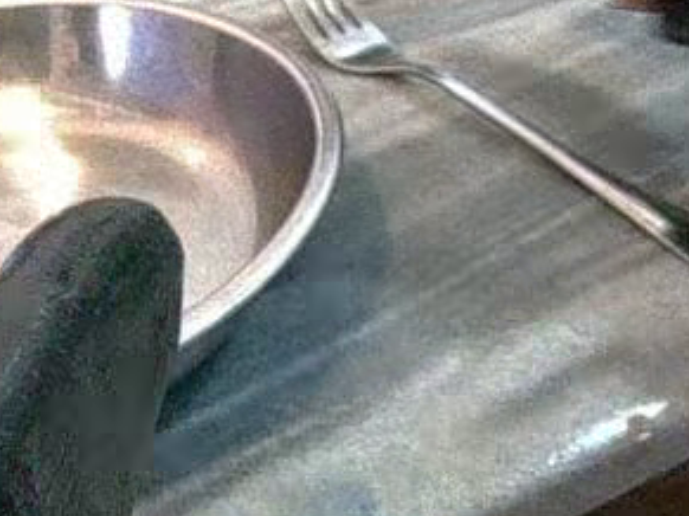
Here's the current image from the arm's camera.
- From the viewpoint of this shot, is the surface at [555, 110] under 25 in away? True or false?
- true
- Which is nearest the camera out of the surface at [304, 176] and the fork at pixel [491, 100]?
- the surface at [304, 176]
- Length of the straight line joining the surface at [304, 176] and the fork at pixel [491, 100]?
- ~3.1 in
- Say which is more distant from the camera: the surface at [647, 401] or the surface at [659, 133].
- the surface at [659, 133]
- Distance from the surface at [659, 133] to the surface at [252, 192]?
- ~4.3 in
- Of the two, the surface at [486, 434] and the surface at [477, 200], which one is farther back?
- the surface at [477, 200]
